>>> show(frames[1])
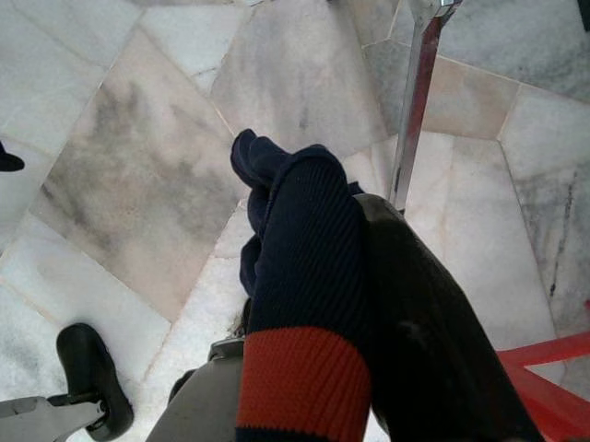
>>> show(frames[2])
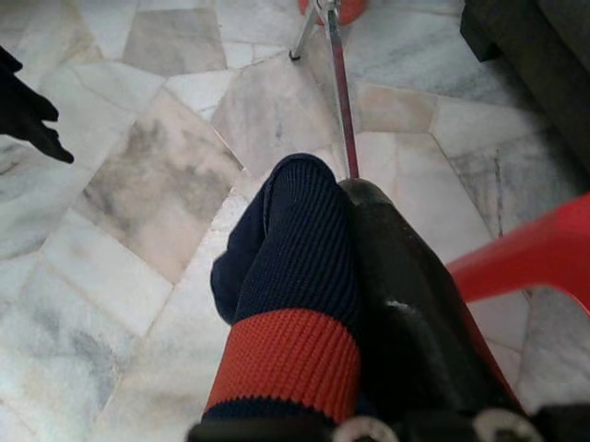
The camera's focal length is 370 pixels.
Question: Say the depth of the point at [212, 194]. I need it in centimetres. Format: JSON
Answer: {"estimate_cm": 82.6}

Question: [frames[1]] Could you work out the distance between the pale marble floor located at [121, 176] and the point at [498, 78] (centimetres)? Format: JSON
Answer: {"estimate_cm": 70.2}

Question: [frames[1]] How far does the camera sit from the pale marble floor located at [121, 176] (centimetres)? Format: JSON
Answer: {"estimate_cm": 64.1}

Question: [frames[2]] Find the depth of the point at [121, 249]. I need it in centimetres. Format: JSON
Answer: {"estimate_cm": 78.3}

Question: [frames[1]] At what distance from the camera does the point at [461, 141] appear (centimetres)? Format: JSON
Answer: {"estimate_cm": 67.3}

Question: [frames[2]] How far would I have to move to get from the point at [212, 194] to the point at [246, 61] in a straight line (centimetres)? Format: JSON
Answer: {"estimate_cm": 39.7}

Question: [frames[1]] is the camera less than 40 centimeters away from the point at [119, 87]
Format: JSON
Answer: {"estimate": false}

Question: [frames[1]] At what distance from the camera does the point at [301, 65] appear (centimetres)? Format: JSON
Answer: {"estimate_cm": 66.3}

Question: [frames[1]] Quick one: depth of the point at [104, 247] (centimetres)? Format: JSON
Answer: {"estimate_cm": 63.1}

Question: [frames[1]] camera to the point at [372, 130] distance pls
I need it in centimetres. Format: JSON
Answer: {"estimate_cm": 66.2}

